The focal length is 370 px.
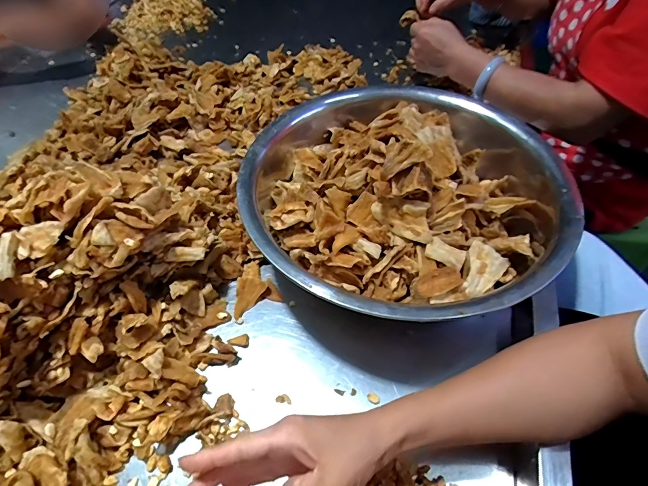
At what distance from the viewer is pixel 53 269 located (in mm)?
336

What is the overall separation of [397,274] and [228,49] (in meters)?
0.69

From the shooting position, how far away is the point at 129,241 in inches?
13.87

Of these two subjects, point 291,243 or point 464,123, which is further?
point 464,123

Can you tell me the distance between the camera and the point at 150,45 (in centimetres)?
72.6

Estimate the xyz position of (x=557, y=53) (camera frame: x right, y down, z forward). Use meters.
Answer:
(0.349, -0.284, 0.555)

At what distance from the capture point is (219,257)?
451 mm

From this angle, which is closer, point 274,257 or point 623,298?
point 274,257

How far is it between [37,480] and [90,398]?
69mm

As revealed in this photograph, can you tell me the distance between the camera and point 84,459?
0.32m

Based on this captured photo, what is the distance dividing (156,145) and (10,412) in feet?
1.32

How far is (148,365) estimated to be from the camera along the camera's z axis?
350mm

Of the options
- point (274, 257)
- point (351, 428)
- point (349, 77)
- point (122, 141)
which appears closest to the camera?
point (351, 428)

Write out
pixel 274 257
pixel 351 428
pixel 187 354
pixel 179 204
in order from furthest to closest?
1. pixel 179 204
2. pixel 187 354
3. pixel 274 257
4. pixel 351 428

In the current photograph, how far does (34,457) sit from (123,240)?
0.19 metres

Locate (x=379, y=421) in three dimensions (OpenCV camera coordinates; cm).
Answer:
(4.0, 12.8, 26.7)

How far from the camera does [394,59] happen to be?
0.77m

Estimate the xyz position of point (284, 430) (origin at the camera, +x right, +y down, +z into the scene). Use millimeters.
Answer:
(-26, 126, 249)

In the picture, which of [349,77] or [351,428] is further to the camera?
[349,77]

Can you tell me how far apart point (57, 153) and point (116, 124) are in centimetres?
11.5

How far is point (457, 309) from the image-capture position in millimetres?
306

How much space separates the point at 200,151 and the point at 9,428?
427 millimetres

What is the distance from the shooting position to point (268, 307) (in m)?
0.44
